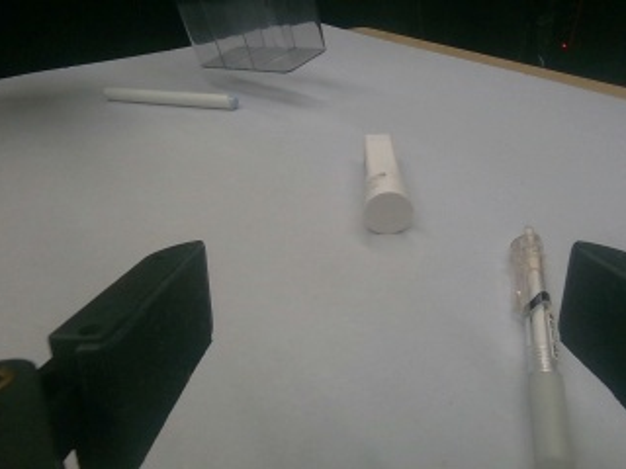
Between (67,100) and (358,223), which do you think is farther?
(67,100)

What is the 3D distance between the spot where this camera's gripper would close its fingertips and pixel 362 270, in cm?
10.0

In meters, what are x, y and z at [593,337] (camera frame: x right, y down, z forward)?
(0.058, 0.021, 0.083)

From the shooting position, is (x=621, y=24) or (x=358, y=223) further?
(x=621, y=24)

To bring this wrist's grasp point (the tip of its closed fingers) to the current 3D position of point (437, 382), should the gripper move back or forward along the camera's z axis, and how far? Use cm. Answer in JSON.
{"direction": "forward", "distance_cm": 4.5}

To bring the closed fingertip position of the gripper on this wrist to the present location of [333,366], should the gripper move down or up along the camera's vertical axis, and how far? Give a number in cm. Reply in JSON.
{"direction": "down", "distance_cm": 4.5}

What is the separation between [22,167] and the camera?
0.328m

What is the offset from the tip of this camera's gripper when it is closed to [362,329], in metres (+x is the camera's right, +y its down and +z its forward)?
(0.005, 0.034, 0.069)

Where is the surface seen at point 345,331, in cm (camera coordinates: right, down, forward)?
(1.4, 4.1, 18.0)

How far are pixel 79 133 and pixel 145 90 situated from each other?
81mm

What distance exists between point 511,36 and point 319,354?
1648mm

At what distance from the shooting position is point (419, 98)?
399 millimetres

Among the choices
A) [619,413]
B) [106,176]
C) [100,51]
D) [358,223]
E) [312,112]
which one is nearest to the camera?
[619,413]

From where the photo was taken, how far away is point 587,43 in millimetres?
1789

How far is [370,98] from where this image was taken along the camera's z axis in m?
0.406

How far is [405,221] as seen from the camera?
22.8 centimetres

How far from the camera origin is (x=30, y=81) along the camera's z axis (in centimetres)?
50.0

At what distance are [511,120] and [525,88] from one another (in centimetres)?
8.5

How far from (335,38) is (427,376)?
0.569 metres

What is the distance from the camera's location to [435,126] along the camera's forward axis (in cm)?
34.5

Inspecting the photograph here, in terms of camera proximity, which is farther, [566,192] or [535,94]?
[535,94]

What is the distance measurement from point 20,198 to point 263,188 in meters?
0.160

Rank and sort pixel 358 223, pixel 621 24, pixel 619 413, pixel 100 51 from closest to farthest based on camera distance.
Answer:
pixel 619 413 < pixel 358 223 < pixel 100 51 < pixel 621 24

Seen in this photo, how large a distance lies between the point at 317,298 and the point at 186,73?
400 millimetres

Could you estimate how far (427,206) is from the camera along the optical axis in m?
0.252

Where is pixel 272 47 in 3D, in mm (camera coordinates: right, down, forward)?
(-36, -171, 392)

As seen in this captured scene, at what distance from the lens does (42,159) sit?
0.336 meters
